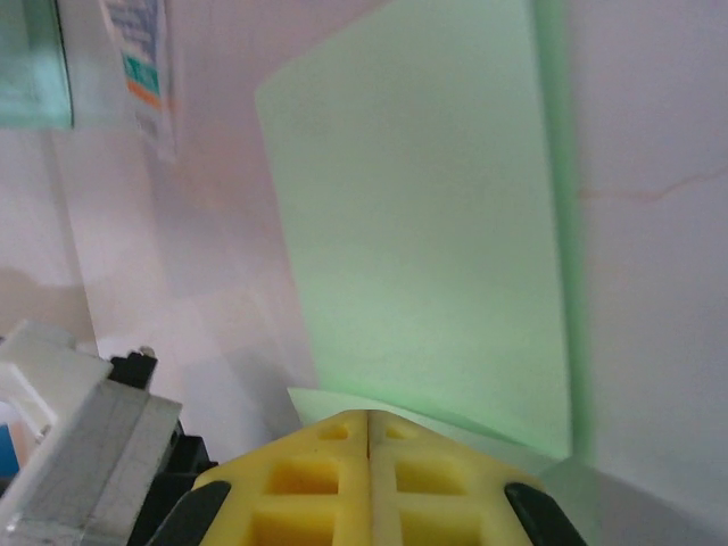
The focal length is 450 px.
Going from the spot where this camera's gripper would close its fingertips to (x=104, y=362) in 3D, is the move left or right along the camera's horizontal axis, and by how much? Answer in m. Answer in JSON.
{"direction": "left", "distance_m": 0.072}

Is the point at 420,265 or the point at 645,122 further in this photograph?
the point at 420,265

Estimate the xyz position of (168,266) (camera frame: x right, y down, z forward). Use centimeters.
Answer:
(-12.9, -0.4, 29.9)

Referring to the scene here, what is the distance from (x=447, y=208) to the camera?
10.9 centimetres

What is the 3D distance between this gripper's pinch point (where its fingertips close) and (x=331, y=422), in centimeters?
1.4

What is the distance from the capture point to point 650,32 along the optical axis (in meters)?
0.07

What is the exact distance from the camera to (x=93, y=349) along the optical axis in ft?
2.26

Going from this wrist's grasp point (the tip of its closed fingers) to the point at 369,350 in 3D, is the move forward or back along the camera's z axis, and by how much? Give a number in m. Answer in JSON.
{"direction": "forward", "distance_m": 0.051}

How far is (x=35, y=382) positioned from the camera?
0.379 feet

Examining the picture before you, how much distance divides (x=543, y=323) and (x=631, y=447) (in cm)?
2.8

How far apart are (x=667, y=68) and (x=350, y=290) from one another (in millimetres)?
100

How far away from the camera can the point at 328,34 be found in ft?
0.42

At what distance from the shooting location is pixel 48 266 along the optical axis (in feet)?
2.10

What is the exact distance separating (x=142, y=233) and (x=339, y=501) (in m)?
0.32

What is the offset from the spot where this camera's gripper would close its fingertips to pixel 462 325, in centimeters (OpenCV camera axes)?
(2.4, -2.0, 1.9)

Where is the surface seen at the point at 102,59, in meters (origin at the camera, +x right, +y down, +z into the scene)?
(-0.190, -0.157, 0.325)

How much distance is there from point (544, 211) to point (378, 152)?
0.167 feet

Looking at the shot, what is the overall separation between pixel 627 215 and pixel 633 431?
4.2 cm

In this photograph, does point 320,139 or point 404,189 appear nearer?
point 404,189

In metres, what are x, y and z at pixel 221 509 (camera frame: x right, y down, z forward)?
(-0.018, 0.031, 0.058)

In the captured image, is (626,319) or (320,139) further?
(320,139)

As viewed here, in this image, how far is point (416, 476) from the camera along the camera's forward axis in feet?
0.24

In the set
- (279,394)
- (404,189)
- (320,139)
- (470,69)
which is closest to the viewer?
(470,69)

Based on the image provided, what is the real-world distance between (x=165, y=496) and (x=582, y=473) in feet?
0.45

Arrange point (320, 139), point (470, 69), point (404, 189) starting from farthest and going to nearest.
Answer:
point (320, 139) → point (404, 189) → point (470, 69)

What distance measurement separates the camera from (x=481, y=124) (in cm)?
9.7

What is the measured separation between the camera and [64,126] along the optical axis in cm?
46.3
